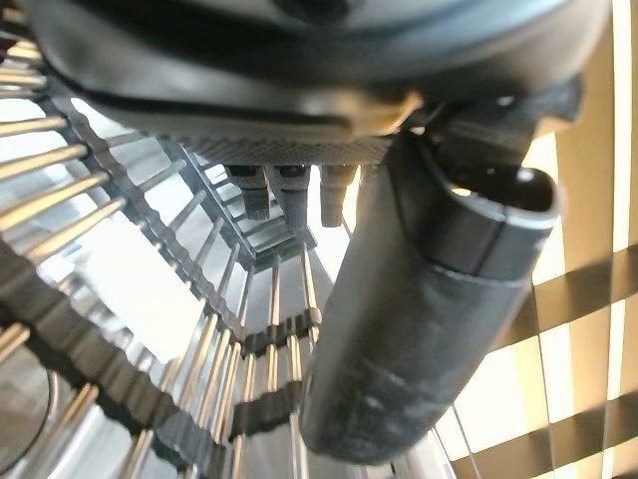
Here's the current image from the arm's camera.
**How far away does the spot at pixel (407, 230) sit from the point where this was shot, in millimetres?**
Approx. 49 mm

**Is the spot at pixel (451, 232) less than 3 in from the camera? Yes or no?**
Yes

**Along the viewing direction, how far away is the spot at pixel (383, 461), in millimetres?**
Approx. 75 mm

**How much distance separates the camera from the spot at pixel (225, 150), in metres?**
Approx. 0.077 m

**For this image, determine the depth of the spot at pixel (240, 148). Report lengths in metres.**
Approx. 0.076 m

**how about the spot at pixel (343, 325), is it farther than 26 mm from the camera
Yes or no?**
Yes

